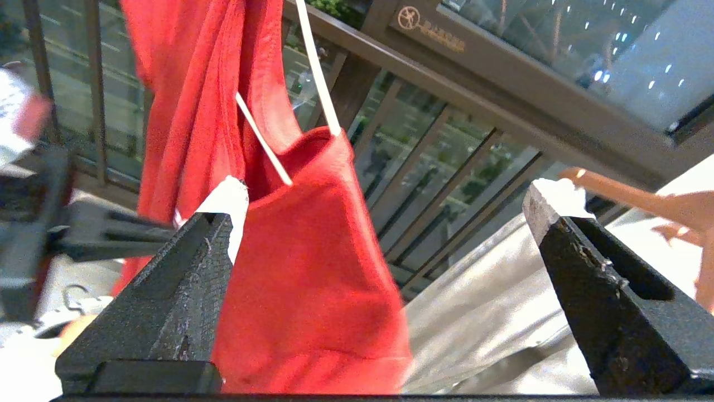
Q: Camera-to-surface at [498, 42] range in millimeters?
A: about 691mm
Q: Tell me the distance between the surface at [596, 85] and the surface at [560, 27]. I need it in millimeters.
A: about 155mm
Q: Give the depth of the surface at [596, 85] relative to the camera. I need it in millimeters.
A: about 732mm
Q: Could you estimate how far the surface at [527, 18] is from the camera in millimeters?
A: about 664mm
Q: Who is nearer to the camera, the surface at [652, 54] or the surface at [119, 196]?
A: the surface at [652, 54]
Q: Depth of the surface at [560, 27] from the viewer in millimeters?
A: about 667mm
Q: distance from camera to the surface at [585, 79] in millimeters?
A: about 726mm
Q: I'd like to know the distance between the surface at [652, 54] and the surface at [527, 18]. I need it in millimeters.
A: about 257mm
